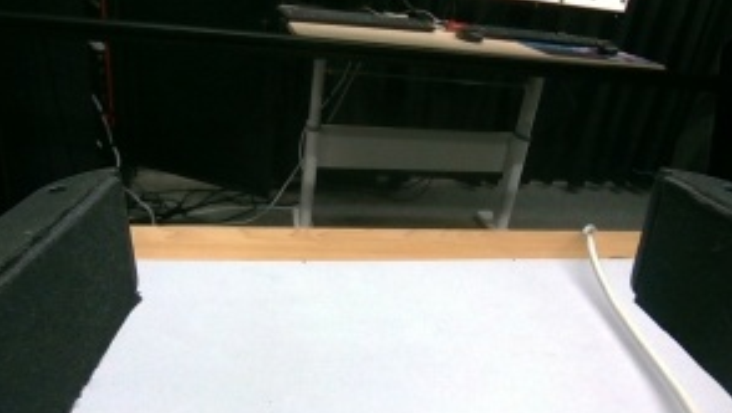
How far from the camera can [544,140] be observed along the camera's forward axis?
2788 mm

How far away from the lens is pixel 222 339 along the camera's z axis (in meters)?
0.367

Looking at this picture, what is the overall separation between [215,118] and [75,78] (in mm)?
742

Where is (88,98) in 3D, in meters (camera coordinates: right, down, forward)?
(-0.734, -0.286, 1.397)

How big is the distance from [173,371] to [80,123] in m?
1.299

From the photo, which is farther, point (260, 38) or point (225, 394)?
point (260, 38)

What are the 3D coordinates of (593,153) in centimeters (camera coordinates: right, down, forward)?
(115.5, -27.1, 279.5)

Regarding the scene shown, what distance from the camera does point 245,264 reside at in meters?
0.465

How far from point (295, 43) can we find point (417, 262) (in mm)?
770

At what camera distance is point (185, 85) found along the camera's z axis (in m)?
2.057

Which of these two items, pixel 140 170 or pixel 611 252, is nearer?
pixel 611 252

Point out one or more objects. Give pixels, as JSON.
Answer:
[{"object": "cable", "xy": [648, 357]}]

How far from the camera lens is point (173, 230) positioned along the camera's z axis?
516 millimetres

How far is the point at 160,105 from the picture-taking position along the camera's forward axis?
2.109 m

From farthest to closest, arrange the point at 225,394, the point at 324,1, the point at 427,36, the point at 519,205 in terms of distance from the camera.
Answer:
the point at 519,205 > the point at 324,1 > the point at 427,36 > the point at 225,394

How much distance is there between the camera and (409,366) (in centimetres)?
36.8

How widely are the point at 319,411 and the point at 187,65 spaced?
194.0 centimetres

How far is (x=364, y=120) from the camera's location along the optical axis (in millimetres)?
2428
